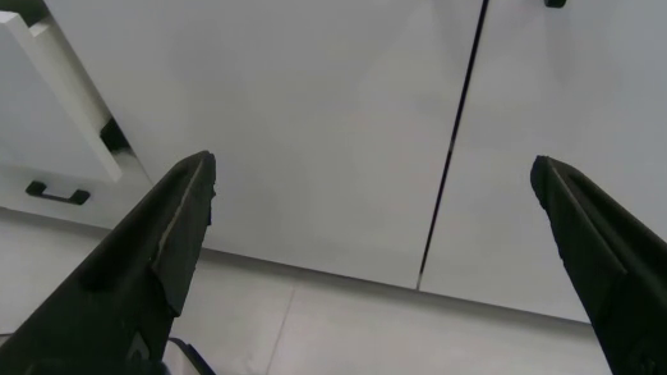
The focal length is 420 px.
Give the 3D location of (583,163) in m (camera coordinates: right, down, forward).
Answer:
(0.246, -0.024, 0.402)

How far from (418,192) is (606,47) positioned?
0.241 m

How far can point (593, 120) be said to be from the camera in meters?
0.361

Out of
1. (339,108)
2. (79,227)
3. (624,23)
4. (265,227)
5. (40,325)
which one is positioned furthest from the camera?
(79,227)

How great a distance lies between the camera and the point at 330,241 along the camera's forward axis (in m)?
0.630

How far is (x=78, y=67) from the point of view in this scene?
1.440 feet

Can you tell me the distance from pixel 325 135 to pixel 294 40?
0.376 feet

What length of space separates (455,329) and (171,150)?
53.1cm

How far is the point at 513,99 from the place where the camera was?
1.181 feet

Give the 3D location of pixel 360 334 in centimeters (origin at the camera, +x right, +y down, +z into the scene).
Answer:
(4.8, 24.9, 71.3)

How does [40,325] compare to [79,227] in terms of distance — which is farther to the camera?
[79,227]

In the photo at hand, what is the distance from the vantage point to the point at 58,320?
0.071 meters

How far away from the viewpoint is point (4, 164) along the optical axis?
2.125 feet

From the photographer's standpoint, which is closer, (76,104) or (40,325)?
(40,325)

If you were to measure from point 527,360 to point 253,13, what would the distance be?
657mm

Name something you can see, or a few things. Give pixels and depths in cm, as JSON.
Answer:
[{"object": "pulled-out drawer", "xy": [27, 100], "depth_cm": 49.4}]

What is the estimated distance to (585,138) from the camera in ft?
1.244

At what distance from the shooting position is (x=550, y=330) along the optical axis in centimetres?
69.9
